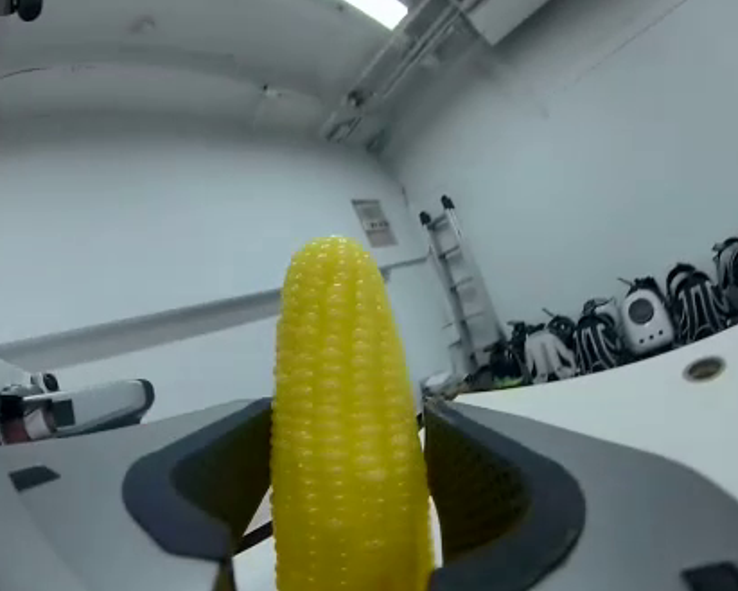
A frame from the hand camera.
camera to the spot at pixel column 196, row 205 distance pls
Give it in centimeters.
158.8 cm.
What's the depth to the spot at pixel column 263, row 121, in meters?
2.126 m.
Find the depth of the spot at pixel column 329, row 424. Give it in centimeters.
7.7 cm.
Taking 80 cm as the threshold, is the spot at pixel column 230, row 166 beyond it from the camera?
Yes.
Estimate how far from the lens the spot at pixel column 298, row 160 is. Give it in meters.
2.318 m.
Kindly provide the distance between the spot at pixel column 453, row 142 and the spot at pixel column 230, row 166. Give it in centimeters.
224.2 cm.
